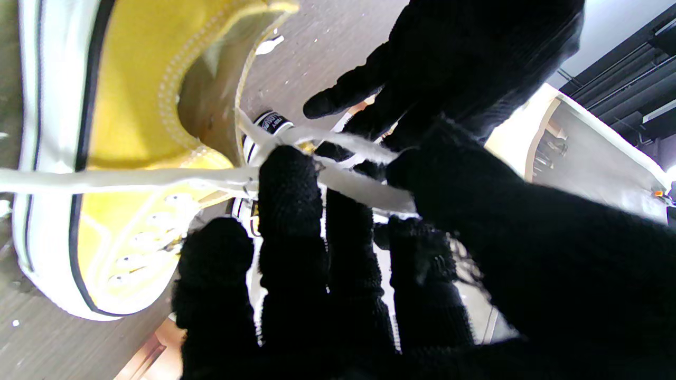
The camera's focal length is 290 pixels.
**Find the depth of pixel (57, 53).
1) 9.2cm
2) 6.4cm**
1)

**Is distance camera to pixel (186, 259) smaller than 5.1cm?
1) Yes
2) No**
2)

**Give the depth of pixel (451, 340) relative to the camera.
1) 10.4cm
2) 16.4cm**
1)

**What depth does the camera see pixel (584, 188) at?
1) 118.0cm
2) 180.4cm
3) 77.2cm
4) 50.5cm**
3)

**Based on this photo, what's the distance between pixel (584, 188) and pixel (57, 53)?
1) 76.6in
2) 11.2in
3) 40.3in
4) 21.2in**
3)

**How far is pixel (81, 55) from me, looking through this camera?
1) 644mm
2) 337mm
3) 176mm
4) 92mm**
4)

